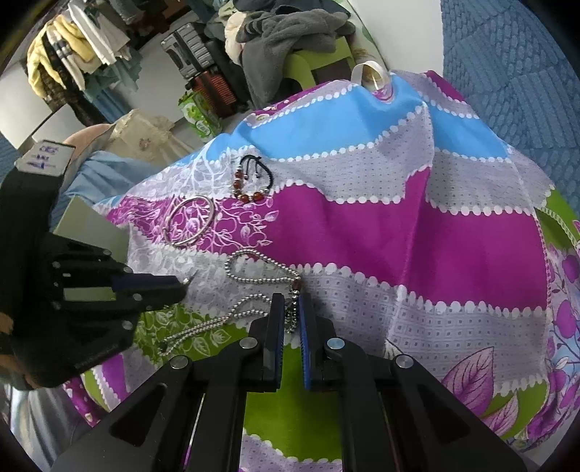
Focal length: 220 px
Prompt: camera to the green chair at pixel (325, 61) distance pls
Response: 43.9 cm

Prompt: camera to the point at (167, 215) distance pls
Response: 23.2 cm

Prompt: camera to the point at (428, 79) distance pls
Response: 13.9 cm

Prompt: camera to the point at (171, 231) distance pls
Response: 21.7 cm

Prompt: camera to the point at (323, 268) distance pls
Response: 12.6 cm

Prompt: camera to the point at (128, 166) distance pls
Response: 49.5 cm

